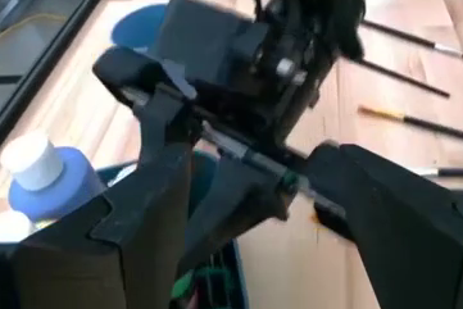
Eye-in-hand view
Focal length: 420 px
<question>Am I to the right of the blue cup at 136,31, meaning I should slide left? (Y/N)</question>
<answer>Y</answer>
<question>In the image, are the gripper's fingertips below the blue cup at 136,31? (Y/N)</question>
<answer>Y</answer>
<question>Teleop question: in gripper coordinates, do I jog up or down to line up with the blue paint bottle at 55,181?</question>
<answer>down</answer>
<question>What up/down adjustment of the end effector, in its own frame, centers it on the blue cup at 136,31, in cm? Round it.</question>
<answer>3 down</answer>
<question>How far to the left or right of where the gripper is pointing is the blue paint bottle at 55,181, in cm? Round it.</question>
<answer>11 to the left</answer>
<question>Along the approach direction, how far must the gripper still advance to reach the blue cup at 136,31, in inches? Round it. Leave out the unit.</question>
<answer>13</answer>
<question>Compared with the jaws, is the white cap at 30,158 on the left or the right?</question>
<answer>left</answer>
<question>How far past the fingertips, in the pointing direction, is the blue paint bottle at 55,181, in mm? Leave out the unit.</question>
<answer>109</answer>
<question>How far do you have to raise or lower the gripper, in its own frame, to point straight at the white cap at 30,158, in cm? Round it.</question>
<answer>5 down</answer>
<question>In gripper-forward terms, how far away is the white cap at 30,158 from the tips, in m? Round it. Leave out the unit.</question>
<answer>0.10</answer>
